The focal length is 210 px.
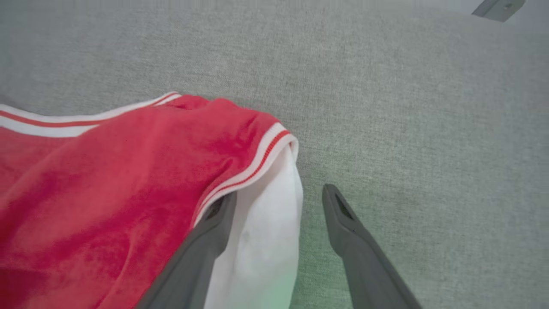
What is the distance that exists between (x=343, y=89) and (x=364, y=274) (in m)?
0.148

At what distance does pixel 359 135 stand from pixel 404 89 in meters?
0.063

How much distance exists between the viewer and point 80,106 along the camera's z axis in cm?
16.6

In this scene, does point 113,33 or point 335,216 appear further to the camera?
point 113,33

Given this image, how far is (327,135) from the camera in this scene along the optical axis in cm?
16.7

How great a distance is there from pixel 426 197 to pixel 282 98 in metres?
0.131

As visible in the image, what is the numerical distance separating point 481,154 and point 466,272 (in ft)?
0.304

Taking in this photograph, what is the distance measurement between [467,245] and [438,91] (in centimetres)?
12.5

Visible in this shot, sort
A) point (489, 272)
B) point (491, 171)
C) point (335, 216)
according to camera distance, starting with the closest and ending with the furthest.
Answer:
1. point (335, 216)
2. point (489, 272)
3. point (491, 171)

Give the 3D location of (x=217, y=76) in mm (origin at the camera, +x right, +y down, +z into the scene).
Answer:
(-46, -64, 174)

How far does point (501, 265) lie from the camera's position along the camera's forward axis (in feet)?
0.480

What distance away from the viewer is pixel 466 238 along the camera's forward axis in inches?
5.92

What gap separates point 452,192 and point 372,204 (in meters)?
0.065

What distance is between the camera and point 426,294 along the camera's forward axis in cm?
14.0

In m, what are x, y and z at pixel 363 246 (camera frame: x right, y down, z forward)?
(0.032, 0.033, 0.076)

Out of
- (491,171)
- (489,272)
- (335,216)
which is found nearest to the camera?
(335,216)

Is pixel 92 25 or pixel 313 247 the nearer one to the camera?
pixel 313 247

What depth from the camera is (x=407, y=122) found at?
0.175 meters

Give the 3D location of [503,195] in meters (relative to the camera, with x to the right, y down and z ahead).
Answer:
(0.180, 0.032, 0.160)

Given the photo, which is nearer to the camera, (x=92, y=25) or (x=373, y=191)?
(x=373, y=191)

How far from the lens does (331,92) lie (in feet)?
0.582

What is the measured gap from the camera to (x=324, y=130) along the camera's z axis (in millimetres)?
169

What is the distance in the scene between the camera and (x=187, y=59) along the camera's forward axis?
17.7 centimetres
